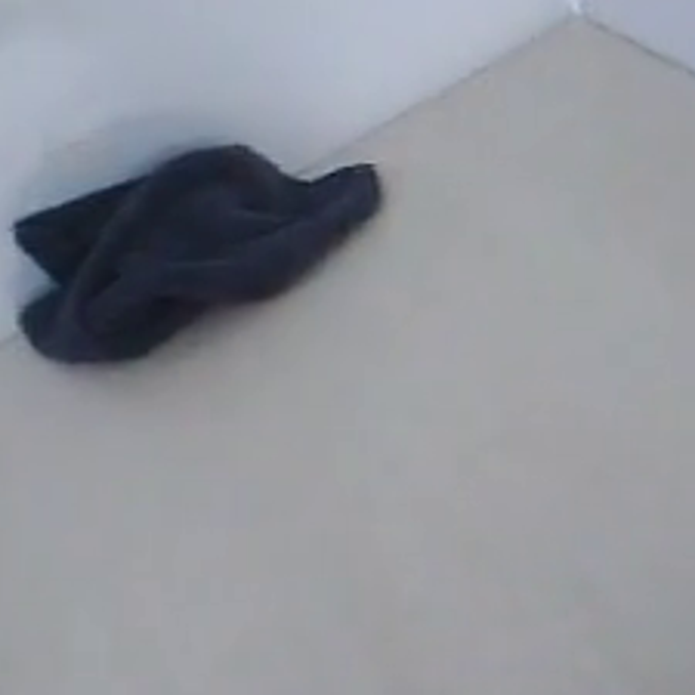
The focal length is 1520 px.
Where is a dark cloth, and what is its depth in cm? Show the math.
Pixel: (186, 248)
Edge pixels: (19, 312), (373, 166)
Apparent size = √((373 - 19)² + (312 - 166)²) = 383 px
Real size ≈ 21.4 cm
Distance = focal length · real size / apparent size = 1520 · 21.4 / 383 = 84.9 cm
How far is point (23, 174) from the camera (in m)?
0.839
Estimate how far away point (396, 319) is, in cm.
74.9
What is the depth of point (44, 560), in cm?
70.0
